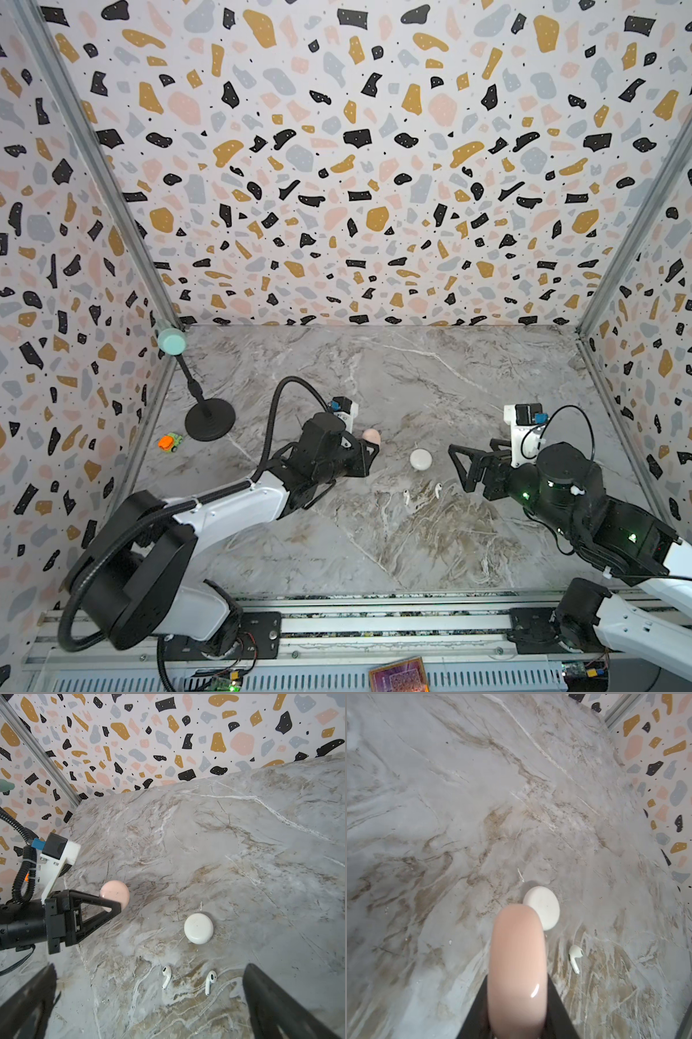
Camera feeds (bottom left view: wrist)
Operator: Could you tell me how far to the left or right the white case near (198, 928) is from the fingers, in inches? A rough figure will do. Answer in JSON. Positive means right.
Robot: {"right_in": 3}
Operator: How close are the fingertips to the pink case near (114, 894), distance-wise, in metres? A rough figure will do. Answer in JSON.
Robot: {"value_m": 0.23}
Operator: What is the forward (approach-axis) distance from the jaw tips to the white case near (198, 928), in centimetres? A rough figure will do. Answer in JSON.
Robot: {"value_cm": 19}
